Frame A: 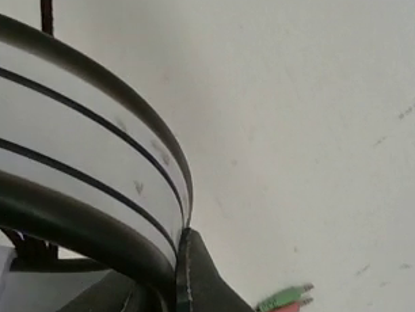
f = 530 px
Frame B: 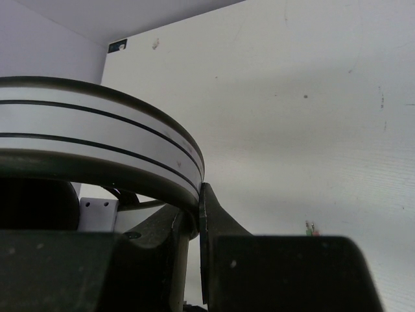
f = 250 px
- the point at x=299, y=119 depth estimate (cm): 43
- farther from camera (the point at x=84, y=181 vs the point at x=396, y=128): point at x=396, y=128
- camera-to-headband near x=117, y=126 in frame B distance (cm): 8
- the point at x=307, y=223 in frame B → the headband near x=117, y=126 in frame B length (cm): 38
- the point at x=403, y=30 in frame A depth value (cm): 44
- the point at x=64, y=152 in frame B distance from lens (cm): 7
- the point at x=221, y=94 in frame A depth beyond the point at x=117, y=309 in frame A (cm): 29
